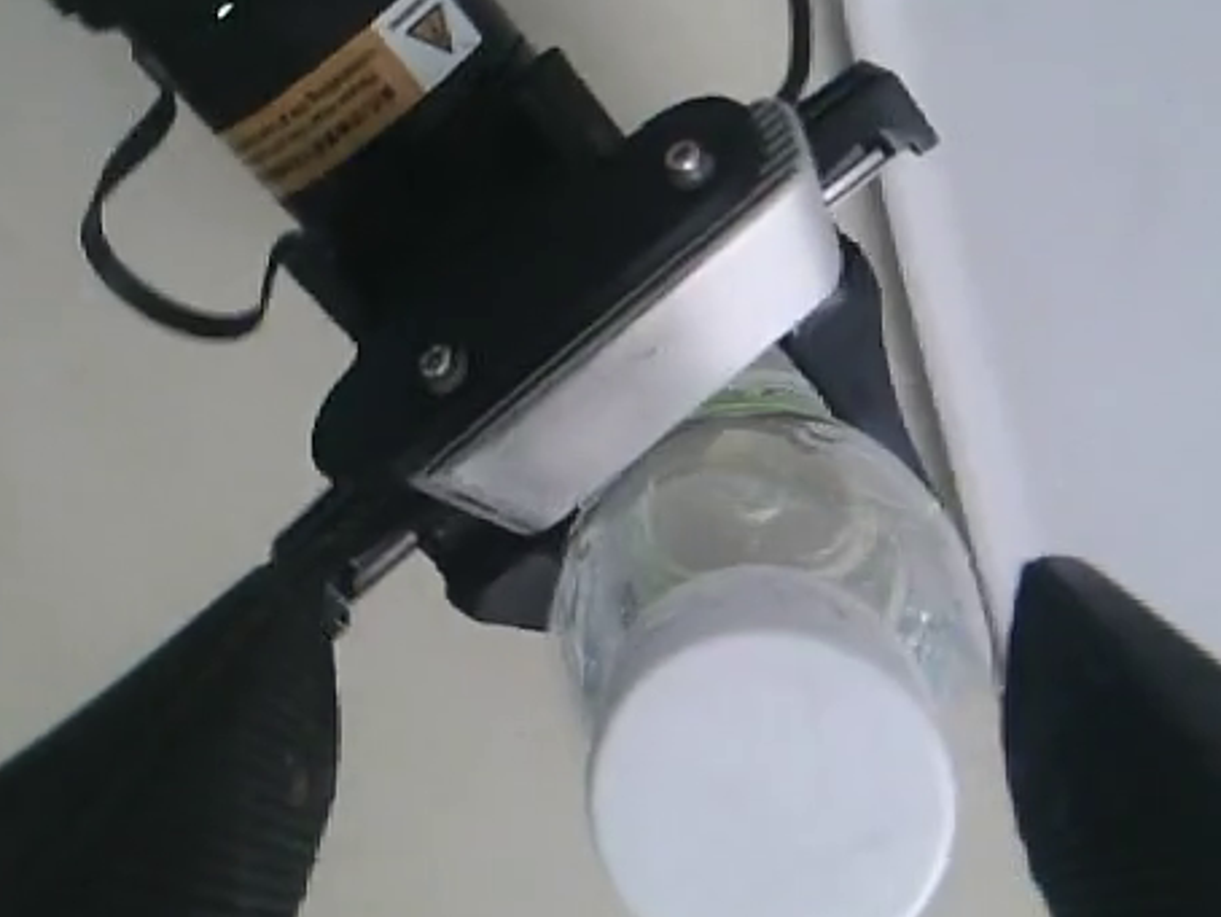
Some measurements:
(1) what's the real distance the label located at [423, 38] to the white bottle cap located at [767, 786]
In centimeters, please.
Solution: 14 cm
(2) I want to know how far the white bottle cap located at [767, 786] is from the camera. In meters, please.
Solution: 0.14 m
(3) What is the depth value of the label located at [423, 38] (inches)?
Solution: 9 in
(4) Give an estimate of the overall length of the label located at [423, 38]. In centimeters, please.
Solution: 5 cm
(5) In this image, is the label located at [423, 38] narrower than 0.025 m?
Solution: Yes
